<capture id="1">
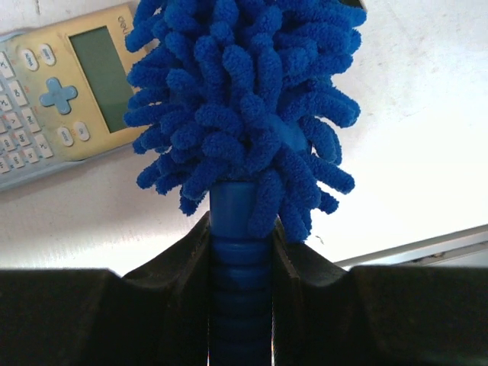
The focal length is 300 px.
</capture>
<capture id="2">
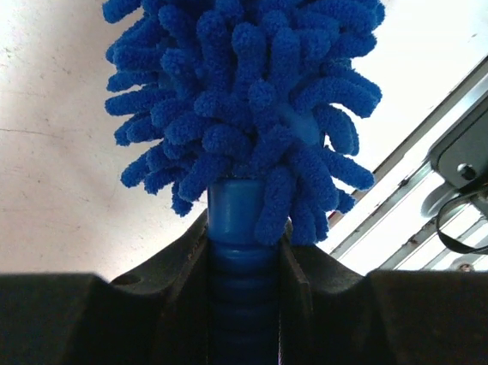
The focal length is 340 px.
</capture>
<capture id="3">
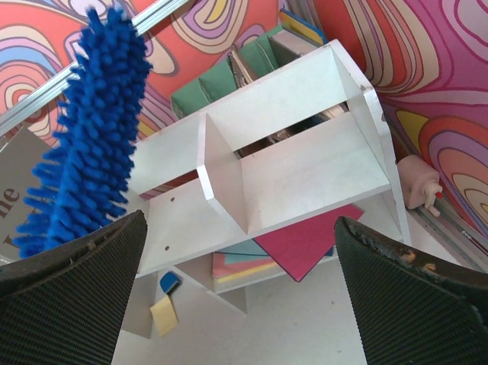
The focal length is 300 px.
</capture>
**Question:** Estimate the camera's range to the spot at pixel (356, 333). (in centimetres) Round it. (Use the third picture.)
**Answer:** 49 cm

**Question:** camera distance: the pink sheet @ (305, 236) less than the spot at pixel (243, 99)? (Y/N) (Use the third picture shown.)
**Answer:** N

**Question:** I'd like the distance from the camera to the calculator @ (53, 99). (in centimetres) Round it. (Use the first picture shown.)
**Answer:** 18 cm

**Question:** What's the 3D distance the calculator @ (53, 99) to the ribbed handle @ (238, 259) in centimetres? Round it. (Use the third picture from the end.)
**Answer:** 15 cm

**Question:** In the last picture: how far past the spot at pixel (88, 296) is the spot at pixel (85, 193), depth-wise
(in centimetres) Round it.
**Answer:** 15 cm

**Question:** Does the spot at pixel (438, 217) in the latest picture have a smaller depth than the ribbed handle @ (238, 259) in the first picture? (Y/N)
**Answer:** N

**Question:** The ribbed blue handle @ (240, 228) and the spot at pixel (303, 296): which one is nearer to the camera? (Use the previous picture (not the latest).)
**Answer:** the spot at pixel (303, 296)

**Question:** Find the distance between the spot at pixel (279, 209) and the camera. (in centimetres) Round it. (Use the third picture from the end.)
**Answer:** 11 cm

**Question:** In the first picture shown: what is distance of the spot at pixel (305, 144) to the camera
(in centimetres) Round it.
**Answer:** 11 cm

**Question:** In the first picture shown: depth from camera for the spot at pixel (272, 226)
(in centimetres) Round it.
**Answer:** 10 cm

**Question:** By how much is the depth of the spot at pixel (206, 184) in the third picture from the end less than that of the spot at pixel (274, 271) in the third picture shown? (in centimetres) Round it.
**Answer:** 38 cm

